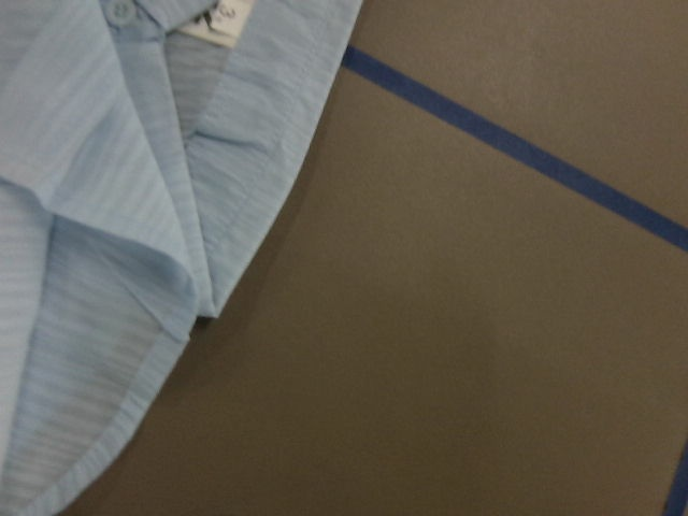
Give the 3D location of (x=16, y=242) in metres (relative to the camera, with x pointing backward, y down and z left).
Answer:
(-0.185, -0.005, 0.122)

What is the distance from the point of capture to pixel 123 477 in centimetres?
18.6

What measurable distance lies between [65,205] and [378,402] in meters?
0.145

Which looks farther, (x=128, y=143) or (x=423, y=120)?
(x=423, y=120)

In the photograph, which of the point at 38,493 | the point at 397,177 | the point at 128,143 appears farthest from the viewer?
the point at 397,177

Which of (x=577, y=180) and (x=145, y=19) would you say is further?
(x=577, y=180)

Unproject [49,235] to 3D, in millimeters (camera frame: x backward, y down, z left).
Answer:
(-191, -8, 114)

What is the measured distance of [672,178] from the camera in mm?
242

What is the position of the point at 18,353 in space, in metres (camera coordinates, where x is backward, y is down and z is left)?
(-0.180, 0.035, 0.118)

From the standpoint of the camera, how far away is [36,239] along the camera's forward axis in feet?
0.617

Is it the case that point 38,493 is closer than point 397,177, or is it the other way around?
point 38,493

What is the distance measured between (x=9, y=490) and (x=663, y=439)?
266 millimetres

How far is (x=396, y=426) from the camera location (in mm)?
206

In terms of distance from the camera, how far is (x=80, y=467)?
0.566 ft

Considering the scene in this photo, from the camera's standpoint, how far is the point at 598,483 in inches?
8.54

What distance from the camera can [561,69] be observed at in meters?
0.238

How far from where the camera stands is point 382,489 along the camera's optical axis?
20.2 cm

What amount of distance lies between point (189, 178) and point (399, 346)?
11.1cm

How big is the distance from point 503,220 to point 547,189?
0.027 meters

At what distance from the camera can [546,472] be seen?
21.4cm

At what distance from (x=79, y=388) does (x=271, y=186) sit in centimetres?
10.4

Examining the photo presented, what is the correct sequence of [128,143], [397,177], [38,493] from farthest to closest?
[397,177] > [128,143] > [38,493]

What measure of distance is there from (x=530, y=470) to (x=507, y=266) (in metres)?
0.088
